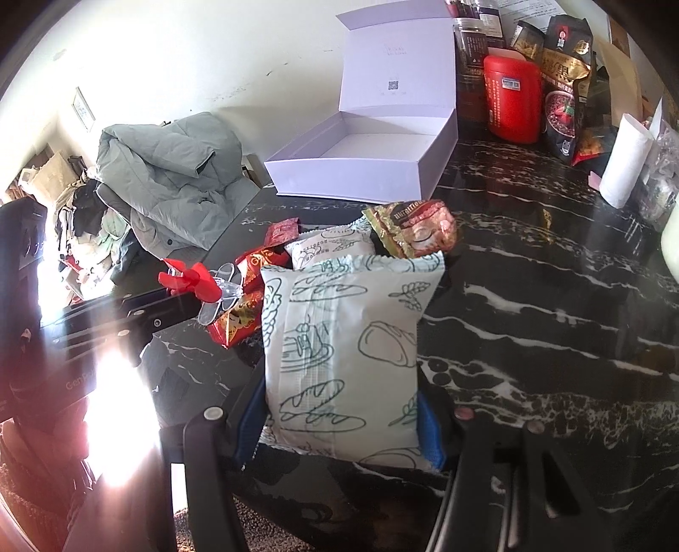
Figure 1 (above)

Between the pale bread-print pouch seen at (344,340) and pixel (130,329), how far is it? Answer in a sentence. I'd say 117 mm.
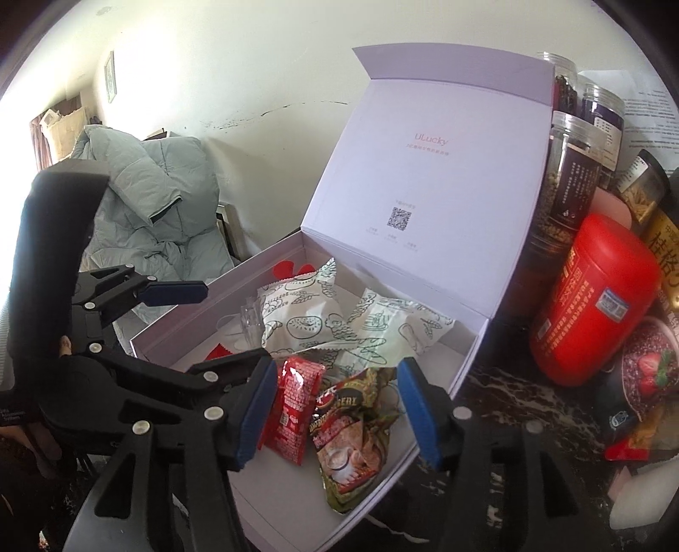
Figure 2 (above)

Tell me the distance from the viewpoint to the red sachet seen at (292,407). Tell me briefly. Estimated at 166 mm.
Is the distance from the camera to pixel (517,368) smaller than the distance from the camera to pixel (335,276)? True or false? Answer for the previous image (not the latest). false
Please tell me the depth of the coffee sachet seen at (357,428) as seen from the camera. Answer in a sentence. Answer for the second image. The depth is 130 mm.
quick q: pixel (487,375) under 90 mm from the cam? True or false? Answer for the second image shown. false
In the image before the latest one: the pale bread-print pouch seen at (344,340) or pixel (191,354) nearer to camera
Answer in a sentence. The pale bread-print pouch seen at (344,340) is the nearer one.
